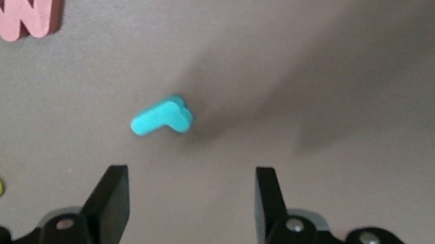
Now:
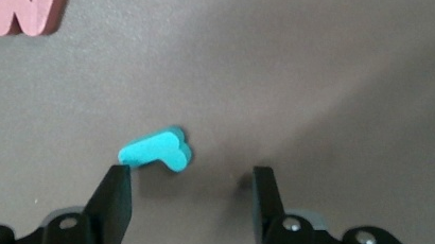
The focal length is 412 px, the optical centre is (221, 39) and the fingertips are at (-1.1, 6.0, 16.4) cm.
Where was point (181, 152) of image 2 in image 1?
[183, 116]
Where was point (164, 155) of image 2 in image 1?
[169, 120]
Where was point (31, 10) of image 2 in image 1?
[34, 15]
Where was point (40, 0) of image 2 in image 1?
[41, 6]
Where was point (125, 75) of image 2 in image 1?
[125, 58]
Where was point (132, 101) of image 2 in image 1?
[135, 79]
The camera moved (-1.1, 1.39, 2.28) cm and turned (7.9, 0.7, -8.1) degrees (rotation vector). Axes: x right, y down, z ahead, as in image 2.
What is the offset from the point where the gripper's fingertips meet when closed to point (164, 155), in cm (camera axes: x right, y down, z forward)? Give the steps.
Match in image 1: (169, 120)
Lens distortion: small
With the camera's turn undone = (169, 120) rotated by (-7.9, -0.7, 8.1) degrees = (146, 172)
Parallax in x = 146 - 164 = -18 px
Pixels from centre = 146 - 221 = -75 px
Depth = (focal length × move right - pixels from centre × move ahead) / parallax = (412 × (-1.1) - (-75) × 2.28) / (-18) = (-453.2 - (-171)) / (-18) = -282.2 / (-18) = 15.7 cm
Right of the camera = (x - centre x) × depth / focal length = (164 - 221) × 15.7 / 412 = -2.2 cm
Down from the camera = (y - centre y) × depth / focal length = (155 - 39) × 15.7 / 412 = 4.4 cm
Offset = (right, down, depth) - fingertips = (-2.2, 4.4, 15.7) - (-1.1, 6.0, 16.4) = (-1.1, -1.6, -0.7) cm
Is that point where the fingertips would close? maybe
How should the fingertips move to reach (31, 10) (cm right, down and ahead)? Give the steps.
Match in image 1: (34, 15)
Lens distortion: small
With the camera's turn undone = (34, 15) rotated by (-7.9, -0.7, 8.1) degrees = (30, 45)
Parallax in y = 45 - 10 = 35 px
Pixels from centre = 45 - 39 = 6 px
Depth = (focal length × move down - pixels from centre × move ahead) / parallax = (412 × 1.39 - 6 × 2.28) / 35 = (572.68 - 13.68) / 35 = 559 / 35 = 16.0 cm
Right of the camera = (x - centre x) × depth / focal length = (31 - 221) × 16.0 / 412 = -7.4 cm
Down from the camera = (y - centre y) × depth / focal length = (10 - 39) × 16.0 / 412 = -1.1 cm
Offset = (right, down, depth) - fingertips = (-7.4, -1.1, 16.0) - (-1.1, 6.0, 16.4) = (-6.3, -7.1, -0.4) cm
Is that point where the fingertips would close? no
